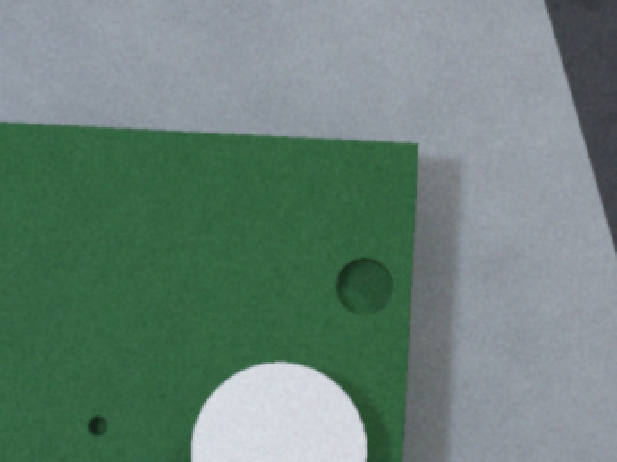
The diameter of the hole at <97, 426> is 0.006 metres.
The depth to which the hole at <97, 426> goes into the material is 0.006 metres.
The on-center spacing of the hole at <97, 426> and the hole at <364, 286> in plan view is 0.097 metres.
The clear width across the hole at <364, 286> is 0.019 metres.
